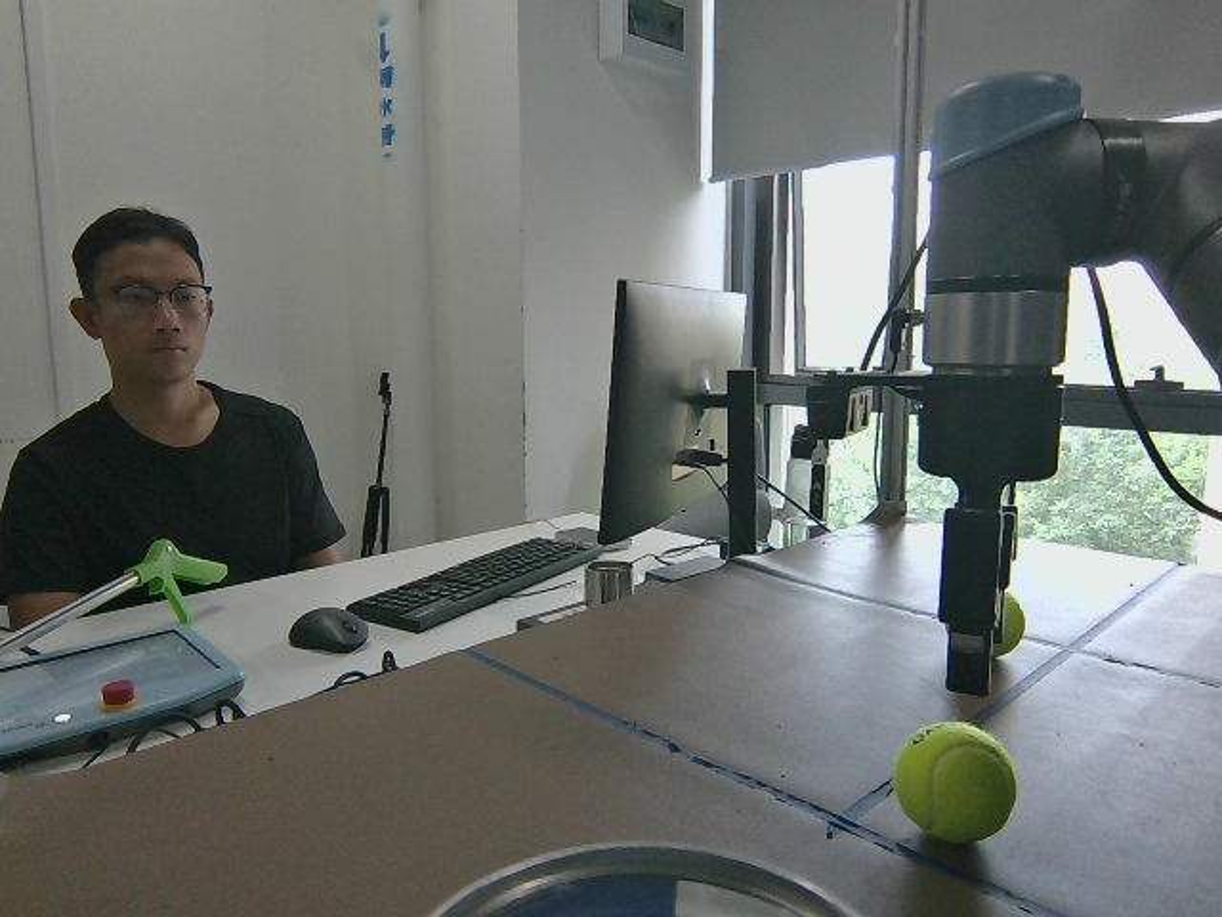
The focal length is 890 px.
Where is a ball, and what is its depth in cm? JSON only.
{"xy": [957, 778], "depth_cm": 49.7}
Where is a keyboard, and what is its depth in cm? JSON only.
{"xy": [472, 583], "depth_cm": 131.5}
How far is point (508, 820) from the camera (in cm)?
54.3
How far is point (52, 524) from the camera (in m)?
1.26
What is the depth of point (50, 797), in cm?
56.5
